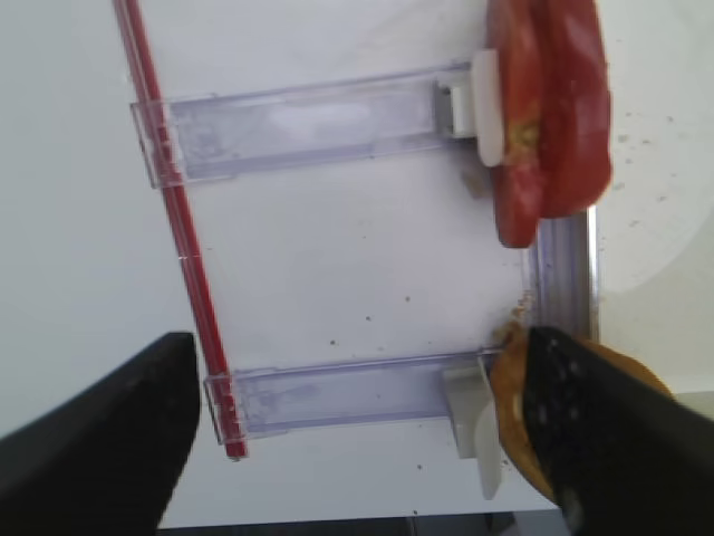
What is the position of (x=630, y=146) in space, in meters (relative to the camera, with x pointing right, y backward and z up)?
(0.118, -0.239, 0.041)

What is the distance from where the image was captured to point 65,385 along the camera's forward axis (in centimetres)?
29.7

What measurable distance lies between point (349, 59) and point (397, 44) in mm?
21

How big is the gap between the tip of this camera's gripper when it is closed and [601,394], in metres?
0.050

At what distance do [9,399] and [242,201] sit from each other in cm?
17.7

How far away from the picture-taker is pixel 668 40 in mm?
225

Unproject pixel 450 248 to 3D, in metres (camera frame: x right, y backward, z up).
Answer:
(0.044, -0.260, -0.003)

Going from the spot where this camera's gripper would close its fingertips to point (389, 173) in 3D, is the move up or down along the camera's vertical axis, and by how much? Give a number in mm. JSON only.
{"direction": "up", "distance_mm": 59}

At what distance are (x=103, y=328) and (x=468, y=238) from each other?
0.191 metres

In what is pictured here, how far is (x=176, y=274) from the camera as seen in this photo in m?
0.272

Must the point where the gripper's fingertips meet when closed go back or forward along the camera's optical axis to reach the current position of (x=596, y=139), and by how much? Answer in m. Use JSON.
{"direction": "forward", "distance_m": 0.051}

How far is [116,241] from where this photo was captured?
0.269m

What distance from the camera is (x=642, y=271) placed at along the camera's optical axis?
255 millimetres

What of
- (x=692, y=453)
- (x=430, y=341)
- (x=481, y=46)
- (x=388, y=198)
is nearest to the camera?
(x=692, y=453)

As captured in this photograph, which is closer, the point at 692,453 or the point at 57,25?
the point at 692,453

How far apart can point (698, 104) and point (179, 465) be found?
23.9cm

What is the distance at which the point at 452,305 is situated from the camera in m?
0.268

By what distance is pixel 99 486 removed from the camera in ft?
0.260

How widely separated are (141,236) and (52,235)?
44 millimetres

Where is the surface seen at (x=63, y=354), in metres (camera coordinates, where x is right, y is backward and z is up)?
(-0.156, -0.290, -0.059)

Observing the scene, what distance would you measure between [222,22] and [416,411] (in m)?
0.209

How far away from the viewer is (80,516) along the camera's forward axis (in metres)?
0.074

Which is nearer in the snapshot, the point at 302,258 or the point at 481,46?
the point at 481,46

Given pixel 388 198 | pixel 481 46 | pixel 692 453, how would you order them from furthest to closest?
pixel 388 198 > pixel 481 46 > pixel 692 453

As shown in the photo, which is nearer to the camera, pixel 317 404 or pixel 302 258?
pixel 302 258

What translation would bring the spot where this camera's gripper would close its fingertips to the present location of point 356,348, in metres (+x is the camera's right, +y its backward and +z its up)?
(-0.002, -0.158, -0.027)

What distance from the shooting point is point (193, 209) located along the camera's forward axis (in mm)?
262
